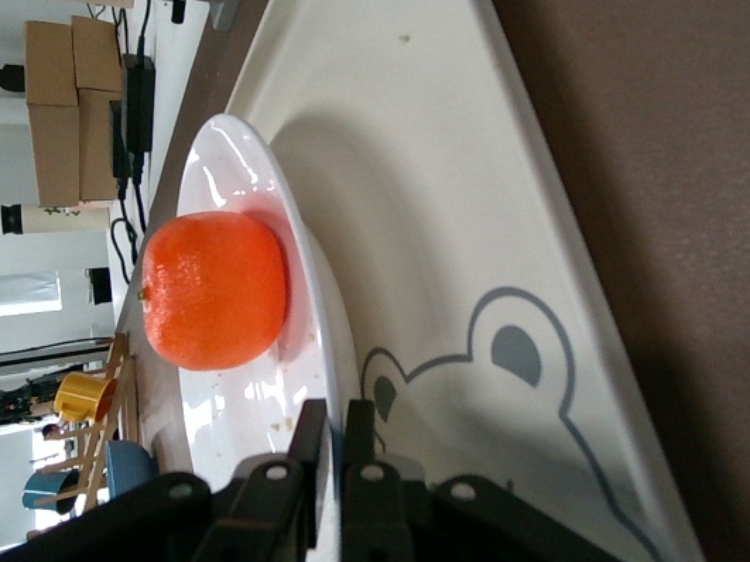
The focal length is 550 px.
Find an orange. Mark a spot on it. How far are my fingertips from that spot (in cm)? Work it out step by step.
Where the fingertips would meet: pixel (339, 434), depth ≈ 16.4 cm
Orange: pixel (212, 295), depth ≈ 21.3 cm
Ahead = object depth - fingertip depth = 21.3 - 16.4 = 4.9 cm
Right of the fingertips ≈ -5.3 cm
Down from the fingertips ≈ -3.6 cm
Straight-line distance = sqrt(ahead^2 + right^2 + down^2) = sqrt(4.9^2 + (-5.3)^2 + (-3.6)^2) = 8.1 cm
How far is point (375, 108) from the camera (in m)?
0.184
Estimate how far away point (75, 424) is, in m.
0.898
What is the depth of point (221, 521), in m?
0.096
